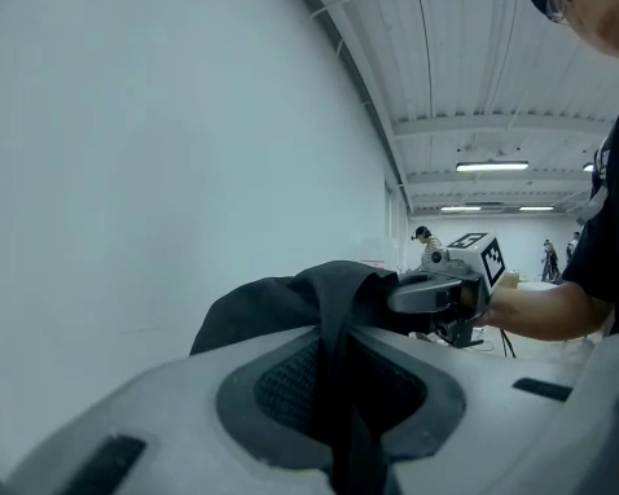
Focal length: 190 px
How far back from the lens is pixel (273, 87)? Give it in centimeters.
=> Roughly 64.0 centimeters.
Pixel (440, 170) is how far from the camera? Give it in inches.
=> Roughly 124.4 inches.
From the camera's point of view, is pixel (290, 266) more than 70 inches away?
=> No.
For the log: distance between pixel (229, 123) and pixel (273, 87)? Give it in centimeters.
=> Roughly 31.3 centimeters.
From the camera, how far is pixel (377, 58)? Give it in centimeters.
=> Roughly 119.5 centimeters.
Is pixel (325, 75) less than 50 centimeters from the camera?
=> No.
